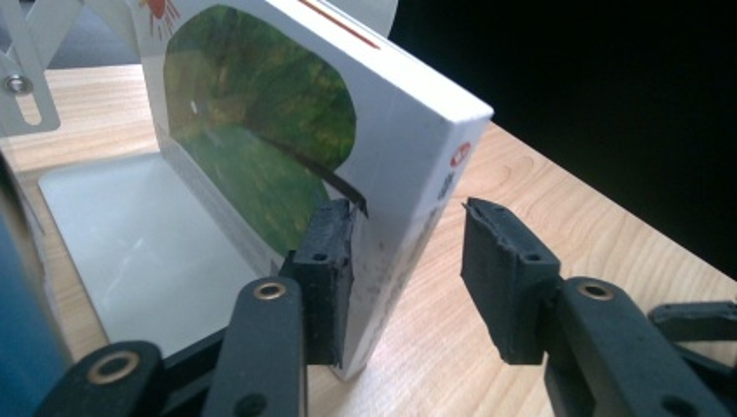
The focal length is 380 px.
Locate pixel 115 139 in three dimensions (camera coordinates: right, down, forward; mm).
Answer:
(-158, -43, 232)

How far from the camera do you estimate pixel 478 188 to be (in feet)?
0.989

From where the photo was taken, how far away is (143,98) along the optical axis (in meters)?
0.271

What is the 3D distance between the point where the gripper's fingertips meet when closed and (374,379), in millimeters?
86

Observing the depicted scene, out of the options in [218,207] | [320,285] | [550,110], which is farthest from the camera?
[550,110]

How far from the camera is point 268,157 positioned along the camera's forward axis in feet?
0.437

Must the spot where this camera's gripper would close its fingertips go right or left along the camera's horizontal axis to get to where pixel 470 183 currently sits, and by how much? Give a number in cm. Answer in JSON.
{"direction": "right", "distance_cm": 7.1}

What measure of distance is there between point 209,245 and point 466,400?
0.474ft

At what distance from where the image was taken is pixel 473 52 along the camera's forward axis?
0.864 m

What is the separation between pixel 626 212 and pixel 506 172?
0.115 m

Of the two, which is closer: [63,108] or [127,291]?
[127,291]

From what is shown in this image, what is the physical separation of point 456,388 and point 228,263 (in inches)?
4.89

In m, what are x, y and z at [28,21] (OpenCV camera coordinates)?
(-0.151, -0.083, 0.167)

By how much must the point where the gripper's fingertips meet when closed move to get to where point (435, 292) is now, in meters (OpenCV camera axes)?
(0.027, 0.040, 0.097)

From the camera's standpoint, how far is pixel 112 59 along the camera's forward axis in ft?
0.991

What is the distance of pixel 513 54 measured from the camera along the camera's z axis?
757mm

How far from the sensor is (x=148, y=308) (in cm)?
16.1

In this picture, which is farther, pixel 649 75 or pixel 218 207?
pixel 649 75

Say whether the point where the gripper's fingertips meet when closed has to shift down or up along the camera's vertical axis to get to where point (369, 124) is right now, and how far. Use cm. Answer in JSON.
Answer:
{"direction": "up", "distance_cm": 2.7}

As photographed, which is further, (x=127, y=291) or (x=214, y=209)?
(x=214, y=209)

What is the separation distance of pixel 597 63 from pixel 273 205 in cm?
65.1

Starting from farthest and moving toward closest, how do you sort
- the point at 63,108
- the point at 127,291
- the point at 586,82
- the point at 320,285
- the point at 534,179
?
the point at 586,82
the point at 534,179
the point at 63,108
the point at 127,291
the point at 320,285

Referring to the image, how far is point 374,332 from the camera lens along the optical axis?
13.1 cm

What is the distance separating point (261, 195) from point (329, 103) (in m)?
0.071

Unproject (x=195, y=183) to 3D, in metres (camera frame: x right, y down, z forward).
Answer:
(-0.095, -0.014, 0.206)

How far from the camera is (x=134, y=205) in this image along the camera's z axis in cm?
19.8

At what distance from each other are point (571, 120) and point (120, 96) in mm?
656
